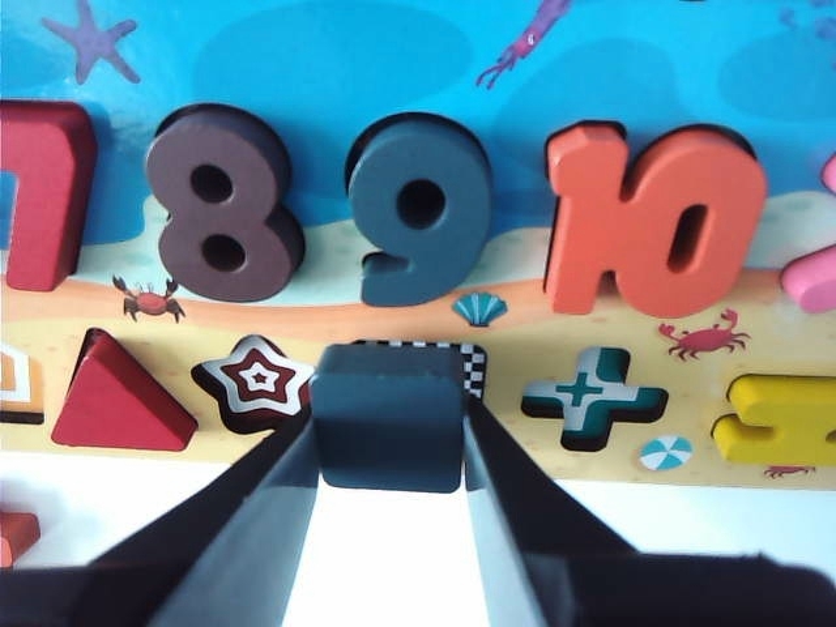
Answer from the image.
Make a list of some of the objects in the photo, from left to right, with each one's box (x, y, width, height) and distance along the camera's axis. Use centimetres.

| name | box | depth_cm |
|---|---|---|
| red block | [0, 101, 97, 190] | 10.8 |
| red block | [0, 512, 40, 55] | 17.3 |
| red triangle block | [52, 328, 145, 123] | 14.3 |
| red number seven | [545, 123, 222, 194] | 11.9 |
| yellow puzzle piece | [712, 375, 124, 91] | 13.9 |

